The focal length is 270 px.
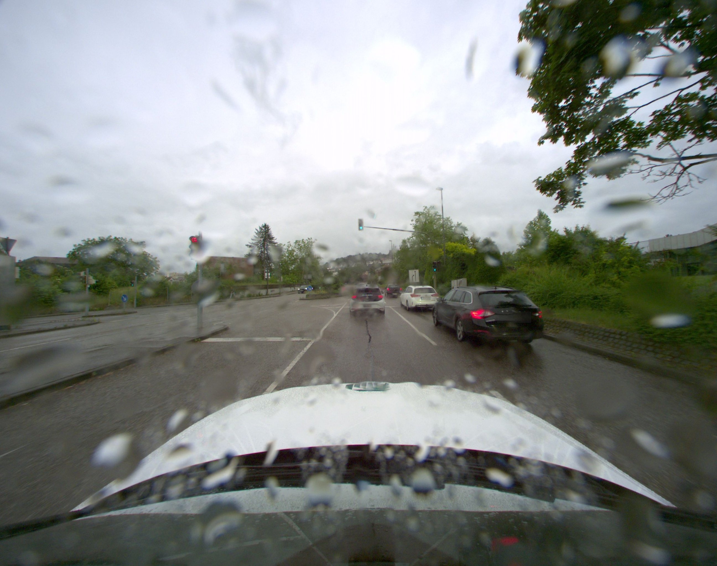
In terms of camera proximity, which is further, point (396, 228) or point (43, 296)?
point (43, 296)

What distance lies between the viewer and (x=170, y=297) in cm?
3115

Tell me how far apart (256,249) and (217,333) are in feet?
236

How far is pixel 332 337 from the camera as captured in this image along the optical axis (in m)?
7.90

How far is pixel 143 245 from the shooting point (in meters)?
67.5

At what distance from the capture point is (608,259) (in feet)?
36.9

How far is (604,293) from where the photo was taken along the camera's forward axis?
9.19 meters

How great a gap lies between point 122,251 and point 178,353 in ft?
240

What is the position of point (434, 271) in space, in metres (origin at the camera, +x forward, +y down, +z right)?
(22.18, -0.79, 5.87)

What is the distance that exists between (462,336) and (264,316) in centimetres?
1000

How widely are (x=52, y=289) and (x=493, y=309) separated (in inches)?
1512

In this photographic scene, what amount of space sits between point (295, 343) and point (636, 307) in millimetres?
8121

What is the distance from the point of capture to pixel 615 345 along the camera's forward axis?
5.84 metres

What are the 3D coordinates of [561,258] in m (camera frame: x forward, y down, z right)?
(15.83, -1.35, 11.70)

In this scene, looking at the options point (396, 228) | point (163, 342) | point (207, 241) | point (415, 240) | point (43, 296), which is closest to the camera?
point (163, 342)

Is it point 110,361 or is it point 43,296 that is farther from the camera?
point 43,296

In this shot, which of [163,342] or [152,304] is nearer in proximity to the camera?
[163,342]

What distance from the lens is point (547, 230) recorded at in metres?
37.6

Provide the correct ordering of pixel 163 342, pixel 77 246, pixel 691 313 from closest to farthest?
1. pixel 691 313
2. pixel 163 342
3. pixel 77 246

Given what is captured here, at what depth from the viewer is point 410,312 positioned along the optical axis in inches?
573

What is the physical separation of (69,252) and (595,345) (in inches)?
3270

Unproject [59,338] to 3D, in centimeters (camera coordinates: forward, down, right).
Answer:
(905, 190, -1026)

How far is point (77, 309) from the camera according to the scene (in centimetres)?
2618
